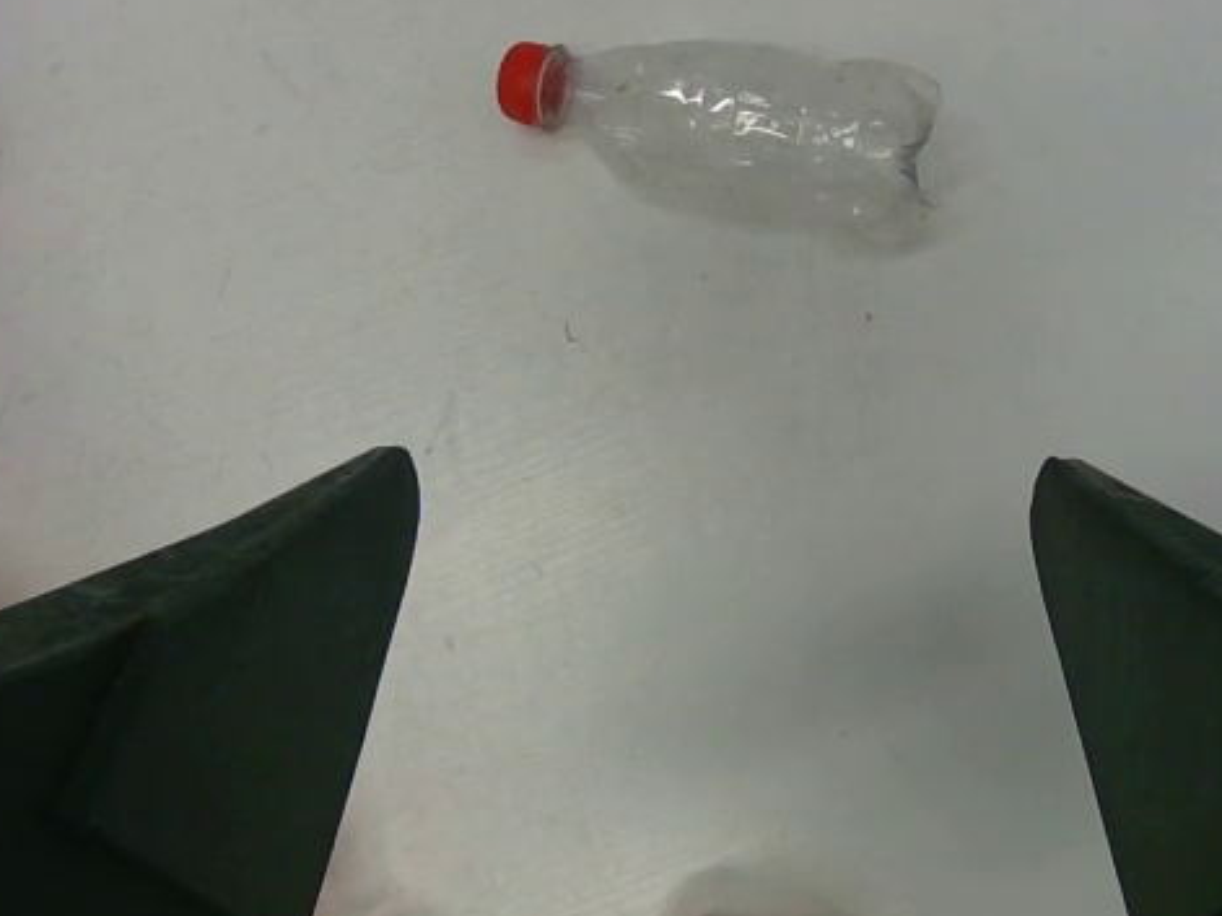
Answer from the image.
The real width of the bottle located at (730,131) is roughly 2.6 inches.
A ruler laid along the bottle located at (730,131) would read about 6.0 inches.
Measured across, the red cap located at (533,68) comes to 0.9 inches.
